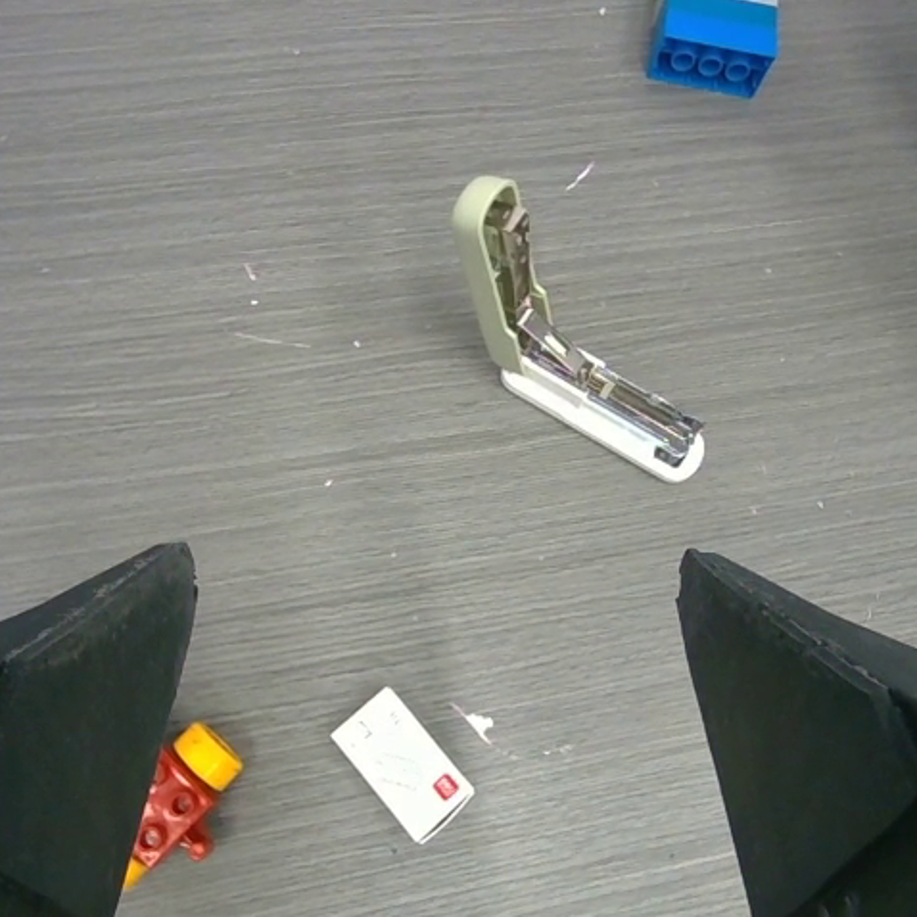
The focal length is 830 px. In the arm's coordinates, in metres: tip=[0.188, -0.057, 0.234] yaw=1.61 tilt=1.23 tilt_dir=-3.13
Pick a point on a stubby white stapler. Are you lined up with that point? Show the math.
Stubby white stapler: at (553, 371)
Spot straight below the gripper: (398, 679)
Error right in the image ≈ 0.068 m
Error up in the image ≈ 0.135 m
Image right, in the arm's axes = (cos(yaw), sin(yaw)) = (cos(1.61), sin(1.61)) = (-0.039, 0.999)
Image up, in the arm's axes = (-sin(yaw), cos(yaw)) = (-0.999, -0.039)
Move = error right × image right + error up × image up = 0.068 × (-0.039, 0.999) + 0.135 × (-0.999, -0.039) = (-0.138, 0.063) m
Target = tip + move = (0.188, -0.057) + (-0.138, 0.063) = (0.050, 0.006) m
Length of the move = √((-0.138)² + 0.063²) = 0.152 m
Lined up (within 0.02 m)? 0.152 ≥ 0.02, so no
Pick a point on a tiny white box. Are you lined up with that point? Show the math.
Tiny white box: at (399, 762)
Spot straight below the gripper: (398, 679)
Error right in the image ≈ 0.001 m
Error up in the image ≈ -0.034 m
Image right, in the arm's axes = (cos(yaw), sin(yaw)) = (cos(1.61), sin(1.61)) = (-0.039, 0.999)
Image up, in the arm's axes = (-sin(yaw), cos(yaw)) = (-0.999, -0.039)
Move = error right × image right + error up × image up = 0.001 × (-0.039, 0.999) + (-0.034) × (-0.999, -0.039) = (0.034, 0.002) m
Target = tip + move = (0.188, -0.057) + (0.034, 0.002) = (0.222, -0.055) m
Length of the move = √(0.034² + 0.002²) = 0.034 m
Lined up (within 0.02 m)? 0.034 ≥ 0.02, so no
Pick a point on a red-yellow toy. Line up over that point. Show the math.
Red-yellow toy: at (196, 768)
Spot straight below the gripper: (398, 679)
Error right in the image ≈ -0.077 m
Error up in the image ≈ -0.036 m
Image right, in the arm's axes = (cos(yaw), sin(yaw)) = (cos(1.61), sin(1.61)) = (-0.039, 0.999)
Image up, in the arm's axes = (-sin(yaw), cos(yaw)) = (-0.999, -0.039)
Move = error right × image right + error up × image up = -0.077 × (-0.039, 0.999) + (-0.036) × (-0.999, -0.039) = (0.039, -0.076) m
Target = tip + move = (0.188, -0.057) + (0.039, -0.076) = (0.227, -0.133) m
Length of the move = √(0.039² + (-0.076)²) = 0.085 m
Lined up before the move (within 0.02 m)? 0.085 ≥ 0.02, so no
